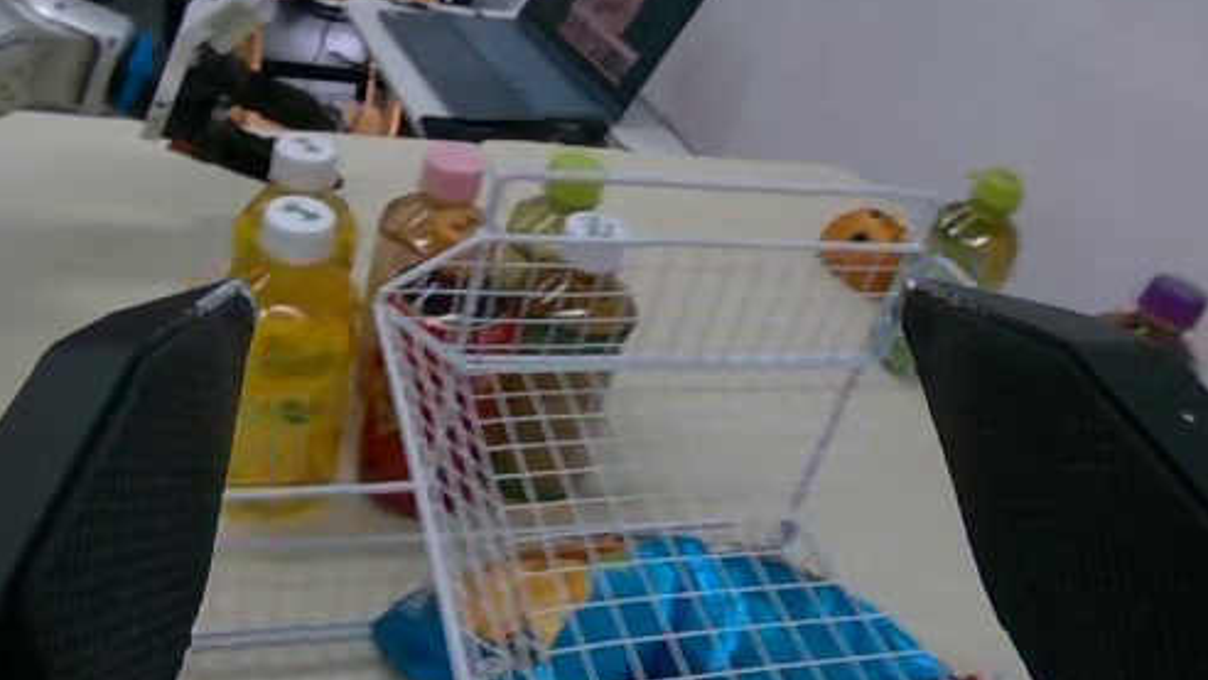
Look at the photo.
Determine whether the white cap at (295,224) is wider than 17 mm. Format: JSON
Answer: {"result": true}
